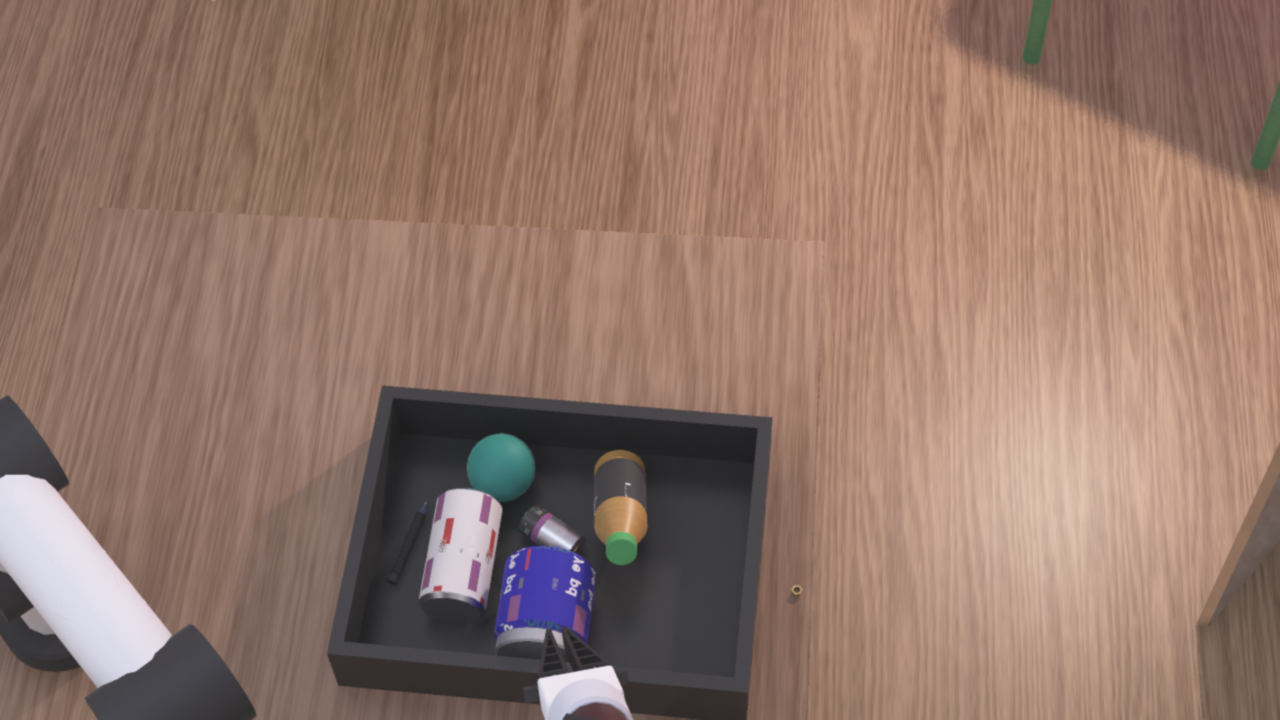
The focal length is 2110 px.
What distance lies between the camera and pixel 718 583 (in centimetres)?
211.1

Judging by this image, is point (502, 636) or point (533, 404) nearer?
point (502, 636)

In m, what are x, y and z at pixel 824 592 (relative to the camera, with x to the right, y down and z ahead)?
(0.242, 0.305, 2.772)

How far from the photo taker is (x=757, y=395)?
2.23 meters

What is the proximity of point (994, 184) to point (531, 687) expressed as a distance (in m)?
1.61

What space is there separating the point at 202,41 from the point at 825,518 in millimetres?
1267

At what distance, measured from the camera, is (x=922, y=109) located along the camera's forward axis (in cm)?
320.0

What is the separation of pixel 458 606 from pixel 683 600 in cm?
22.5

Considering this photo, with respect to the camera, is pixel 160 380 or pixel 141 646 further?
pixel 160 380

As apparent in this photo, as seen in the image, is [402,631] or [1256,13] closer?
[402,631]

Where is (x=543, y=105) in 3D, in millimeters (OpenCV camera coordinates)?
(-147, -388, 3223)

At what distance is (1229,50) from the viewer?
3.25 meters

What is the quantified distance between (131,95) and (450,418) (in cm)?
131.5

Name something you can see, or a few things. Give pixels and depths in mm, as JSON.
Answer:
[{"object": "bottle", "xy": [620, 504], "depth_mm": 2057}, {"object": "jar", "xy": [543, 600], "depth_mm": 2007}]

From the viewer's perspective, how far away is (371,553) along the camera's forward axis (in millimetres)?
2106

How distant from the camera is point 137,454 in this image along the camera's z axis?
87.07 inches

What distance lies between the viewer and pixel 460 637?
208.7 cm

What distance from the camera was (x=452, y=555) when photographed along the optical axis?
2.06 meters
